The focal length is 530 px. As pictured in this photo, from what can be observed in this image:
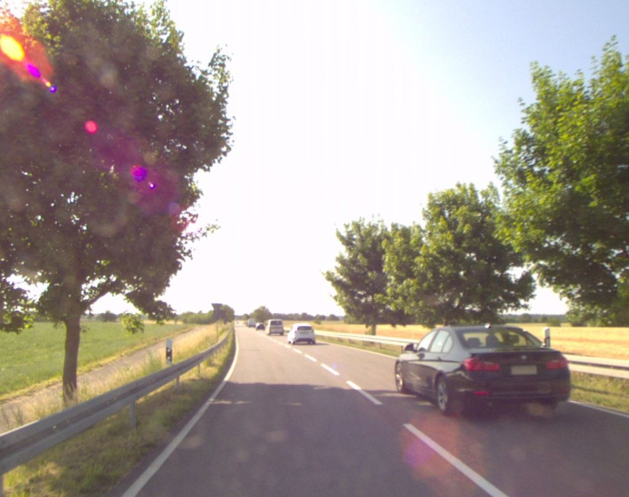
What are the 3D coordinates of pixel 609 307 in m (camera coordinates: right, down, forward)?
(6.71, 1.39, 12.39)

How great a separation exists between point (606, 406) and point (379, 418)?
3.72 m

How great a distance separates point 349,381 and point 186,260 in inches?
221

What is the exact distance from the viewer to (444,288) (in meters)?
25.4

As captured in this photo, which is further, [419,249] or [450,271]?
[419,249]

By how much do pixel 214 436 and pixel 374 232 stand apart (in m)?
32.3

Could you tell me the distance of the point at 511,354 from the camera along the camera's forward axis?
22.8ft

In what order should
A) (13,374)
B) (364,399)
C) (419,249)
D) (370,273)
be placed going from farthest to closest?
(370,273) → (419,249) → (13,374) → (364,399)

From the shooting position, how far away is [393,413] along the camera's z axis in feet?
30.4

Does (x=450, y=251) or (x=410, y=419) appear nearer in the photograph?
(x=410, y=419)

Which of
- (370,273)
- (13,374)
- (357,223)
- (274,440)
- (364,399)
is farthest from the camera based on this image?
(357,223)

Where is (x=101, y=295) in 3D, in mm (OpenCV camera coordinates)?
(-5679, 1262, 13969)

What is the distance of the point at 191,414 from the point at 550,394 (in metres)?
6.40

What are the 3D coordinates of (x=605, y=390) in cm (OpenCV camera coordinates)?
(330, 163, 602)

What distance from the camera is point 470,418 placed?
23.2ft

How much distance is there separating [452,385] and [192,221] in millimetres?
8950

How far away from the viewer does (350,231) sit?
1600 inches

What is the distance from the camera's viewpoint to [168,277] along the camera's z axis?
14660 millimetres

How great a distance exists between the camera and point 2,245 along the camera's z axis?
35.8 ft

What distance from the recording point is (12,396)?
19313mm

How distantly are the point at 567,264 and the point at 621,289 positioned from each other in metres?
1.55

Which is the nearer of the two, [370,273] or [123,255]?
[123,255]

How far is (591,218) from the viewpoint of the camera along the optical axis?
11354 millimetres
